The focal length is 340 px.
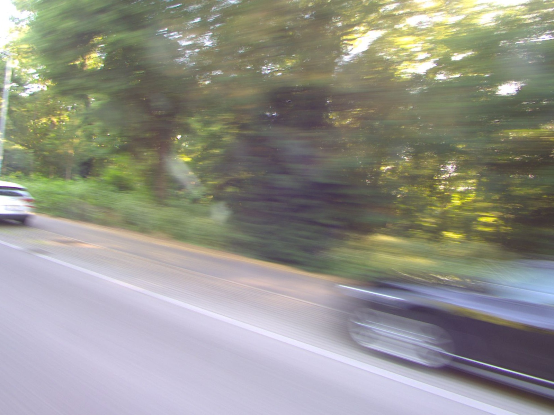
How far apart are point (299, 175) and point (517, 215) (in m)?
5.51

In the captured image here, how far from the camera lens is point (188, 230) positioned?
475 inches

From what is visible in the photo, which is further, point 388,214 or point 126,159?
point 126,159

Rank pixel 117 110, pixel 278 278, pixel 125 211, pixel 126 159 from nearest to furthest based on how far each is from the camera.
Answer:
pixel 278 278 → pixel 117 110 → pixel 125 211 → pixel 126 159

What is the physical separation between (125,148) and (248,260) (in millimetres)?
7899

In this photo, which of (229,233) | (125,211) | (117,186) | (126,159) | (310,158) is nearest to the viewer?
(310,158)

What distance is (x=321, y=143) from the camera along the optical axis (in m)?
8.65

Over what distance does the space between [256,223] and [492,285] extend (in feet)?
24.5

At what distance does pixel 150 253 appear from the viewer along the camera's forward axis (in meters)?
9.36

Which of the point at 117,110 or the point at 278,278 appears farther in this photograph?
the point at 117,110

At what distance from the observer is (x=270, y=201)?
10.4 m

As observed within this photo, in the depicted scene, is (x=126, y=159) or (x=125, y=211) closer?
(x=125, y=211)

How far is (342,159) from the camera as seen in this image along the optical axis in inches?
385

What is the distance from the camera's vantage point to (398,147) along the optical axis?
740cm

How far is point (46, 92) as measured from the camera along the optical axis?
365 inches

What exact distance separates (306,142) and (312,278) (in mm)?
3289

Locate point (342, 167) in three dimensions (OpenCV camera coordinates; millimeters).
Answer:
(1494, -872, 7975)

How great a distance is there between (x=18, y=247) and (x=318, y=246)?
7707mm

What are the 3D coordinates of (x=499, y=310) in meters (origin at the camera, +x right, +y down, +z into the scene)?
(2.32, 1.04, 3.68)

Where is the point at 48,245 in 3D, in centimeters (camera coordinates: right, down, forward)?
(-609, 98, 880)

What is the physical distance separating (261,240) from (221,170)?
9035 mm

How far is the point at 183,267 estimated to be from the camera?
26.5 ft

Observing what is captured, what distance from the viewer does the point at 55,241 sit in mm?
9585
